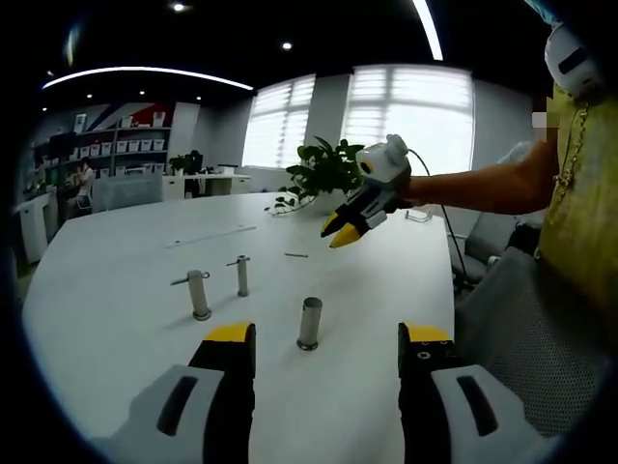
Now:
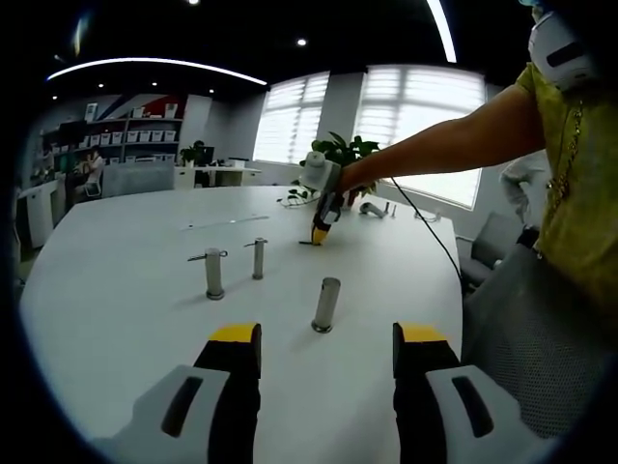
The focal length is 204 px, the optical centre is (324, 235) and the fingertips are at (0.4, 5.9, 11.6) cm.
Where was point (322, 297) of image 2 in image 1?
[304, 317]
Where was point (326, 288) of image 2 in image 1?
[308, 309]
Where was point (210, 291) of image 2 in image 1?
[196, 312]
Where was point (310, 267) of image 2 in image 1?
[296, 280]
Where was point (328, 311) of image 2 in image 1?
[312, 330]
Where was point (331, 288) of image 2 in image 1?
[313, 309]
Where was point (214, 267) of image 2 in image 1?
[198, 289]
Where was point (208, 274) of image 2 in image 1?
[192, 295]
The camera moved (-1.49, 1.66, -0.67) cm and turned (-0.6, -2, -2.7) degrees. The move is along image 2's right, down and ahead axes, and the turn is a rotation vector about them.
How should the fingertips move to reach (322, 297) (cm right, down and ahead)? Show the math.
Same point in image 1: (304, 317)
Lens distortion: too large to triangulate
Depth: about 20.7 cm
Right of the camera: about -0.2 cm
Down from the camera: about 6.5 cm
Offset = (right, down, depth) - fingertips = (-0.2, 6.5, 20.7) - (0.4, 5.9, 11.6) = (-0.6, 0.6, 9.1) cm
If I closed now, would that point be between the fingertips? no
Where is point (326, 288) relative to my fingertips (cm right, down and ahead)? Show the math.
Same point in image 1: (308, 309)
Lens distortion: too large to triangulate
Depth: about 20.1 cm
Right of the camera = (x - centre x) * depth / focal length = (326 - 324) * 20.1 / 204 = 0.2 cm
Down from the camera = (y - centre y) * depth / focal length = (288 - 235) * 20.1 / 204 = 5.2 cm
Offset = (right, down, depth) - fingertips = (0.2, 5.2, 20.1) - (0.4, 5.9, 11.6) = (-0.2, -0.7, 8.5) cm
If I closed now, would that point be between the fingertips? no
